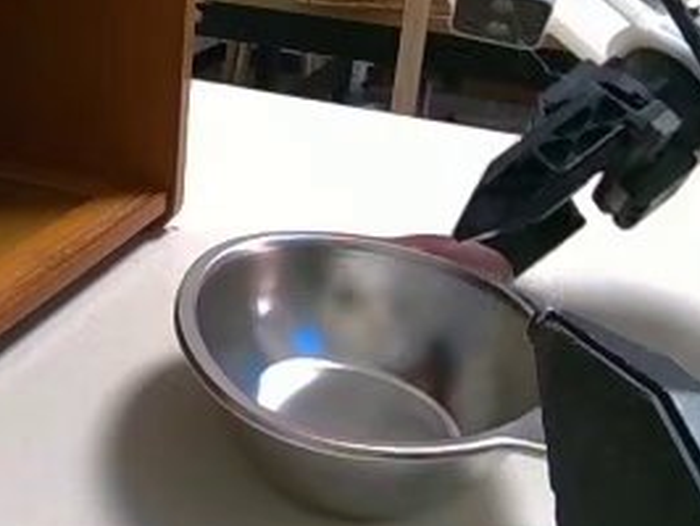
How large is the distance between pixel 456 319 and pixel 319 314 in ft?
0.160

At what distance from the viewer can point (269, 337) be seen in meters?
0.374

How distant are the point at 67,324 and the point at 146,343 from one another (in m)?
0.033

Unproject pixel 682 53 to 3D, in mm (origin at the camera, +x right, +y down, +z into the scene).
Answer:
(120, -77, 400)

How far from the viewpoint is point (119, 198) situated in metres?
0.456

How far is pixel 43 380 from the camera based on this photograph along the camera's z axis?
13.90 inches

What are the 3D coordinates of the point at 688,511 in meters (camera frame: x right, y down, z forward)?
(0.025, 0.019, 0.084)

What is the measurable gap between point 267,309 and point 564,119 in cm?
13.0

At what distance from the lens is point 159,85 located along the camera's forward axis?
0.451m

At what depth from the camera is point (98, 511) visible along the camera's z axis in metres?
0.298

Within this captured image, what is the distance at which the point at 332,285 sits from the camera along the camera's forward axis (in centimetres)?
38.3

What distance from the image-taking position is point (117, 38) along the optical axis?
0.444 metres

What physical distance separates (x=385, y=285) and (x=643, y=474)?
290mm

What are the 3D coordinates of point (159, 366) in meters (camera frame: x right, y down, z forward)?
(-0.069, 0.037, 0.372)

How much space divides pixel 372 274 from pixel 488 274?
0.041m

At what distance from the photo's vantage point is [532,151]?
39.6 cm

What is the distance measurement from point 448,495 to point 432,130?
404 millimetres

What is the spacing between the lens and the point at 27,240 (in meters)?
0.403
